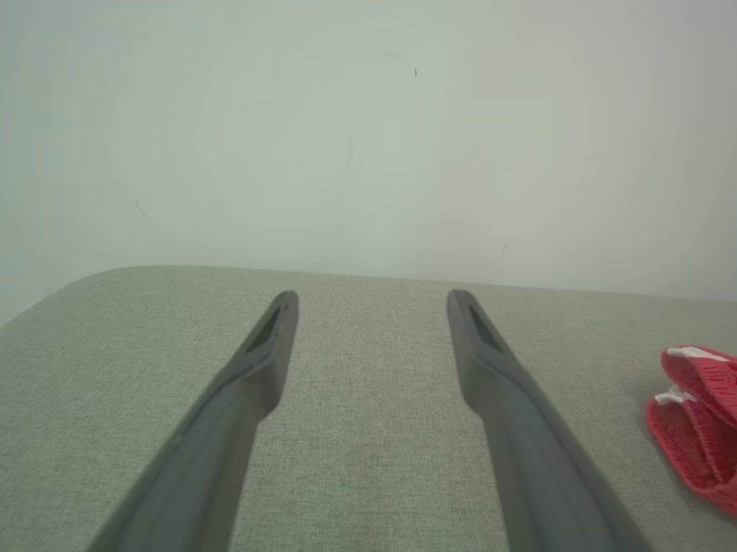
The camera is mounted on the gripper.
Identify whichever of the point at (6, 373) and the point at (680, 110) lies farther from the camera.
(1) the point at (680, 110)
(2) the point at (6, 373)
Answer: (1) the point at (680, 110)
quick q: the point at (240, 208) under 110 cm from the cam?
(1) Yes
(2) No
Answer: (1) Yes
Give me the range from the camera to the point at (452, 156).
(1) 29.7 cm
(2) 15.4 cm
(3) 8.0 cm
(4) 57.3 cm
Answer: (4) 57.3 cm
